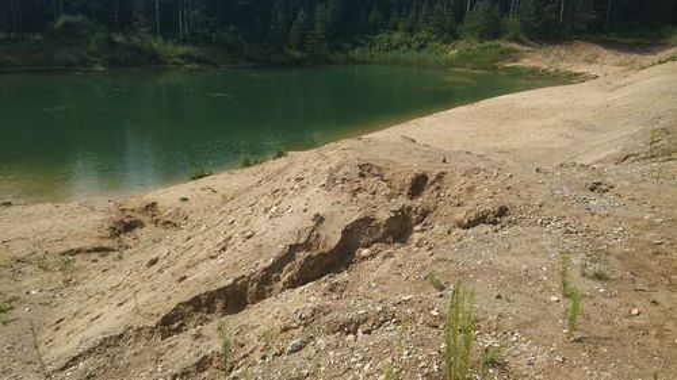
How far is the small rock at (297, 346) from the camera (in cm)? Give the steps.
Opposite edges: (285, 352), (306, 340)
Actual span ≈ 31.2 cm
Span in pixels = √((306 − 285)² + (352 − 340)²) = 24 px
Focal length ≈ 620 px
Distance = focal length × actual span / span in pixels = 620 × 31.2 / 24 = 806.0 cm
